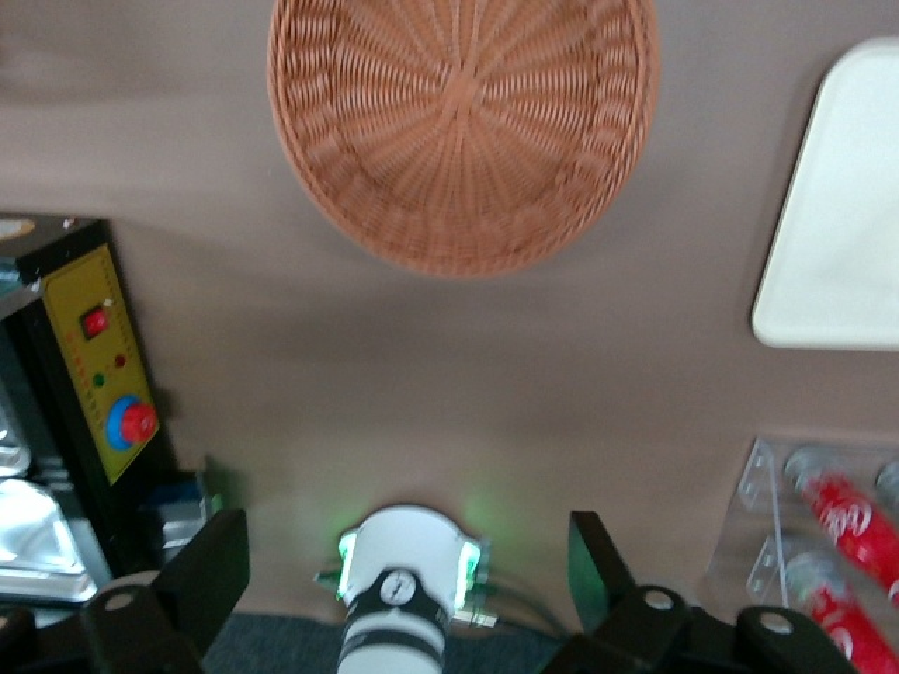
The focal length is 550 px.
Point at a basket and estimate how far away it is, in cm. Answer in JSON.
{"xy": [464, 134], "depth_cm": 46.3}
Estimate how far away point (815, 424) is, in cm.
60.0
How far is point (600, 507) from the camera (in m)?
0.681
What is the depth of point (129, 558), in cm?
61.6
